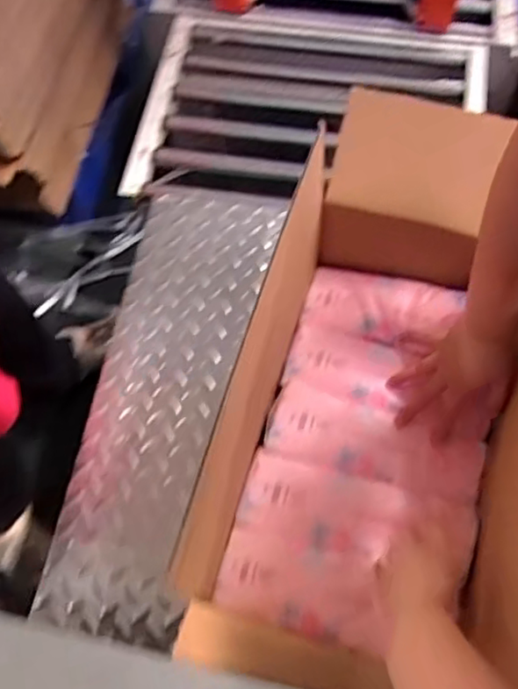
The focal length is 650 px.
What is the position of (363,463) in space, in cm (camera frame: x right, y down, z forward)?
(12.1, 13.7, 74.3)

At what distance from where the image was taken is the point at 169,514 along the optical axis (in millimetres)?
892

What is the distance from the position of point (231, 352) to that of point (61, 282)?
34.18 inches

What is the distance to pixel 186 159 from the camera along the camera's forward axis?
1.183m

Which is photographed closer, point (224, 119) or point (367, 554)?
point (367, 554)

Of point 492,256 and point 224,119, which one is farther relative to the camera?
point 224,119

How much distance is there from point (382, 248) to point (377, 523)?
334 mm

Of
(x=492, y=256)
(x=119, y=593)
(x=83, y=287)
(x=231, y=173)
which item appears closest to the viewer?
(x=492, y=256)

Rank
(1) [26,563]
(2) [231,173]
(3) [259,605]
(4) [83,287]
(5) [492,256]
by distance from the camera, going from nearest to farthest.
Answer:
(5) [492,256], (3) [259,605], (2) [231,173], (1) [26,563], (4) [83,287]

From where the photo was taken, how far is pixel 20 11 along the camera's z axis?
4.066ft

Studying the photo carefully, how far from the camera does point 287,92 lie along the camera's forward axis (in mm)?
1311

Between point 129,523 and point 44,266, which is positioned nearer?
point 129,523

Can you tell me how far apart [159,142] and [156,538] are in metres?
0.744

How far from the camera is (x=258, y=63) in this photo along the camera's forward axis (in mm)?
1324

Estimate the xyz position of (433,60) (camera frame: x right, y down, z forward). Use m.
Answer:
(0.352, -0.575, 1.269)

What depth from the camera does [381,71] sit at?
1289mm

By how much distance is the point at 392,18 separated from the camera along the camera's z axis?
1330mm

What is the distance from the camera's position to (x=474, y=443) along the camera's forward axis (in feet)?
2.495

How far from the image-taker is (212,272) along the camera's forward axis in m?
1.052

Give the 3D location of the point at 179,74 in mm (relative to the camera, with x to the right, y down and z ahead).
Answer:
(-157, -539, 1280)

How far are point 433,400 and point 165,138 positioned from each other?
2.559 ft

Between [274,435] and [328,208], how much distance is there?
280mm

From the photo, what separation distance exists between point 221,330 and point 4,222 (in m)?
1.064
